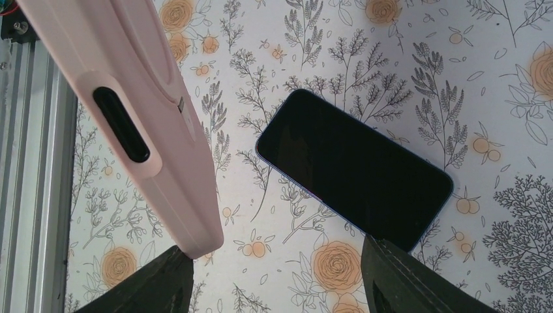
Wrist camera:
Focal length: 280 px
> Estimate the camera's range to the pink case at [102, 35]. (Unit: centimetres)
6.2 cm
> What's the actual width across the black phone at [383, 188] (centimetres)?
7.0 cm
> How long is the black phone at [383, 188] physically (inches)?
5.7 in
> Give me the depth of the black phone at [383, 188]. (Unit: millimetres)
213 mm
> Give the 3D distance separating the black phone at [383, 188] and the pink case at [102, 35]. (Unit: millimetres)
199 mm
